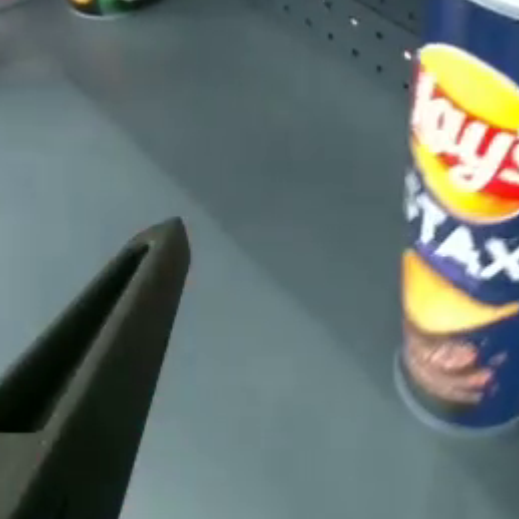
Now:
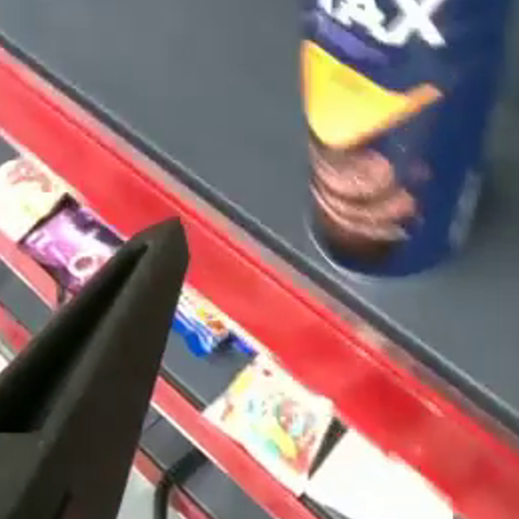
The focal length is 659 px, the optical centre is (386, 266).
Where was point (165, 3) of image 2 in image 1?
[60, 209]
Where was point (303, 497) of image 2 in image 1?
out of view
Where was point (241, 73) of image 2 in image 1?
hidden
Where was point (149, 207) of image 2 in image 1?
out of view
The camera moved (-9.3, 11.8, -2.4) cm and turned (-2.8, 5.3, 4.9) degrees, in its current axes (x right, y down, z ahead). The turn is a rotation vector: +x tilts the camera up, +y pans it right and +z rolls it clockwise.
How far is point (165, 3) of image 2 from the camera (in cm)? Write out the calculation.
Match in image 1: (60, 209)
Lens distortion: small
With the camera's turn undone = (60, 209) rotated by (2.8, -5.3, -4.9) degrees = (-27, 205)
Disparity in y = 205 - 3 = 202 px
Pixels from centre = 205 - 266 = -61 px
Depth = (focal length * move down - pixels from centre * move ahead) / disparity = (659 * 11.8 - (-61) * (-2.4)) / 202 = (7776.2 - 146.4) / 202 = 7629.8 / 202 = 37.8 cm
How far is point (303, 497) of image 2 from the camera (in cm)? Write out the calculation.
Match in image 1: out of view, so can't triangulate
Estimated depth ≈ 63.2 cm
